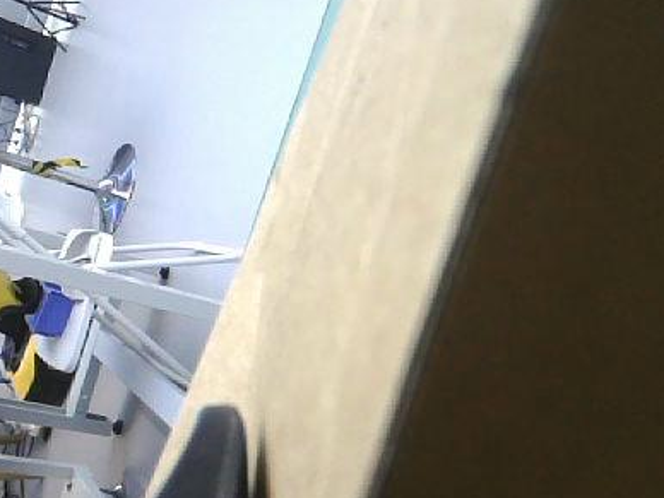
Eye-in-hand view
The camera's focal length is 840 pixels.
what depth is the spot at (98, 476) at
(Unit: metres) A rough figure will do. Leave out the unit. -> 3.1
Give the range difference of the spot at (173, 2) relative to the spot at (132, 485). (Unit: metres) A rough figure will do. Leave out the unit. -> 1.0
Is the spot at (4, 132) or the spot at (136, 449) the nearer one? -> spot at (136, 449)
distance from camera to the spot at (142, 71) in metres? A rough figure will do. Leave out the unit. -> 4.0
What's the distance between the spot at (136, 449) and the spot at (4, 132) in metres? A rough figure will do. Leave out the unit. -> 3.1
